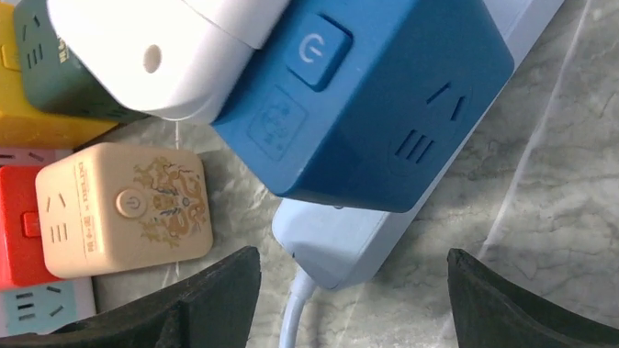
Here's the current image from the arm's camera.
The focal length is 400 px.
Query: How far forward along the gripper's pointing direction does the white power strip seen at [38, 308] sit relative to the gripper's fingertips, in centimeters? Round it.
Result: 2 cm.
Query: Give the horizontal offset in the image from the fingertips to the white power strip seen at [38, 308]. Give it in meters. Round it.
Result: 0.19 m left.
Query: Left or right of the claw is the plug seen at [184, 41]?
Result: Left.
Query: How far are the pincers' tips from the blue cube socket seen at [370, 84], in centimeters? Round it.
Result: 9 cm.
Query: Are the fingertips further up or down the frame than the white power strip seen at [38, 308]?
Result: Up.
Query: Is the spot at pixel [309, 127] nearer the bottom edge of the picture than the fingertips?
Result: No.
